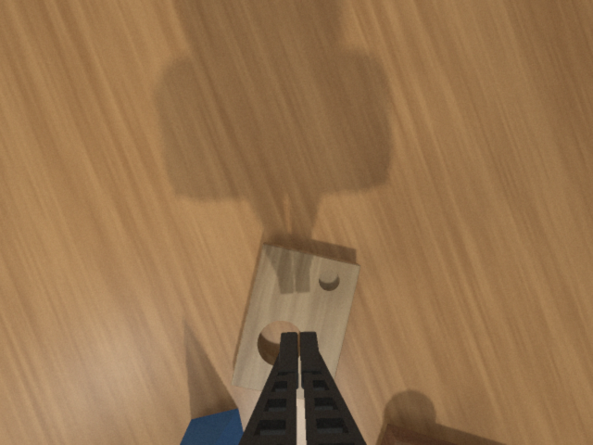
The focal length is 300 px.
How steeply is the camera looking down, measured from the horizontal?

87°

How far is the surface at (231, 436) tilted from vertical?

18°

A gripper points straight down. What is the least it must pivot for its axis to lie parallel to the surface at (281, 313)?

90°

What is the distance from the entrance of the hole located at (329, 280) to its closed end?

0.2 inches

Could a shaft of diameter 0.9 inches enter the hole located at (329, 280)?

Nope

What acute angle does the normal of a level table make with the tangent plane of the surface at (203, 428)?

0°

